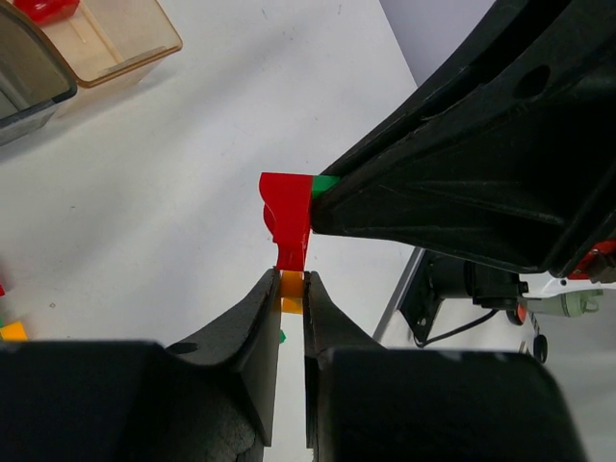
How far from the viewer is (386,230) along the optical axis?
0.133m

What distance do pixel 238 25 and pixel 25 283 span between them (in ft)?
0.975

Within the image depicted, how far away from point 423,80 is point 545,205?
0.630 metres

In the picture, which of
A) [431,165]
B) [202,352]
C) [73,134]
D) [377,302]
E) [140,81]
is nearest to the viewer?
[202,352]

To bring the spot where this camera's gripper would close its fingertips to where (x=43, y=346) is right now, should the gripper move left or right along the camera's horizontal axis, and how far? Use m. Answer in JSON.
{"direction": "left", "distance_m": 0.018}

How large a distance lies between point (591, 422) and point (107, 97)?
1.497m

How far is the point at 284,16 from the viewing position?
421 millimetres

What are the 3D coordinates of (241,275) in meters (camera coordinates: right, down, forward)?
(-0.059, 0.038, 0.341)

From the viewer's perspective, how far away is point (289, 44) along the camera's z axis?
422mm

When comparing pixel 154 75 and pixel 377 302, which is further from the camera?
pixel 377 302

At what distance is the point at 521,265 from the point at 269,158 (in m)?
0.293

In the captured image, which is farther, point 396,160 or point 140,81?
point 140,81

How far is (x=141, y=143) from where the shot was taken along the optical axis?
0.947ft

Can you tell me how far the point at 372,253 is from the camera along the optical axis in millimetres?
492

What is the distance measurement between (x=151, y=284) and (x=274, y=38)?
0.955 feet

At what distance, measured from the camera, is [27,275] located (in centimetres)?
22.8

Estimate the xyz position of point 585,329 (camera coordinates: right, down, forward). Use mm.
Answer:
(694, 240, 927)

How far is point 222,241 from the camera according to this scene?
1.085ft

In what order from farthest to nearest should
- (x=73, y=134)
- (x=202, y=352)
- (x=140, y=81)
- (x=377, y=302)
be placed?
(x=377, y=302)
(x=140, y=81)
(x=73, y=134)
(x=202, y=352)

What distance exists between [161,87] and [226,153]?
76 mm

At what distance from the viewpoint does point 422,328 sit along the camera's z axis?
0.537 meters

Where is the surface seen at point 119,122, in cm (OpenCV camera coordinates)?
(-14.0, -8.3, 27.9)

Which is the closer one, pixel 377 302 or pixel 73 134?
pixel 73 134

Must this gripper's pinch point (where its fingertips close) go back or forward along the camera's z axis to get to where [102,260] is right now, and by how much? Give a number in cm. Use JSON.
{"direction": "forward", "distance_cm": 11.0}

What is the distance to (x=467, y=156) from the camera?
0.351 ft

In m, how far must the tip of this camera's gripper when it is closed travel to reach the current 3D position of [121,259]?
0.175

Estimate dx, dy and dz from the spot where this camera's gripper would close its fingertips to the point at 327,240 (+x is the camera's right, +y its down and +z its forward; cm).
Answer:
(3.0, -1.0, 28.1)
